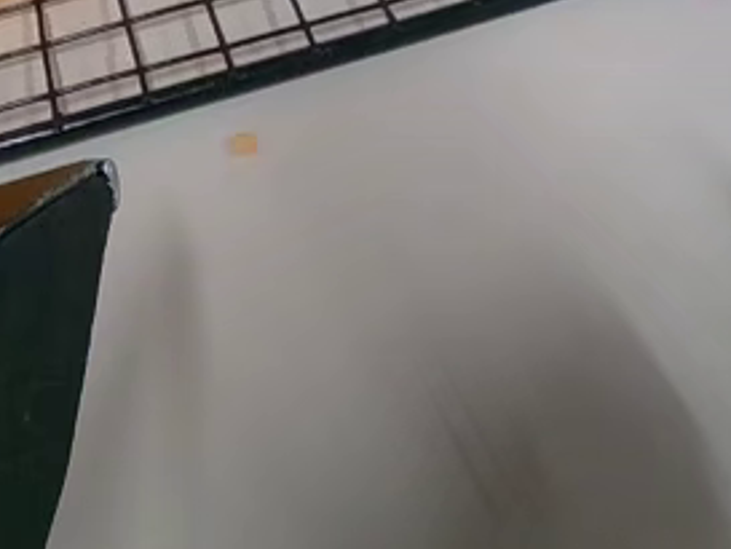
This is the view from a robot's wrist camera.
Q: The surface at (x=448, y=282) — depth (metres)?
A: 0.138 m from the camera.
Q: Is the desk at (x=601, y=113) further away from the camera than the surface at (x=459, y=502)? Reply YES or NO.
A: YES.
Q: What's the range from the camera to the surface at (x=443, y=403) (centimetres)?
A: Depth: 12.8 cm.
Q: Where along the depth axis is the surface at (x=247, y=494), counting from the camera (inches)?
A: About 4.9 in from the camera.
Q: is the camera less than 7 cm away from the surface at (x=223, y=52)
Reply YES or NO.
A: NO.
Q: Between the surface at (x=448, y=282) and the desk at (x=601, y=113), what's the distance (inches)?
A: roughly 1.5 in
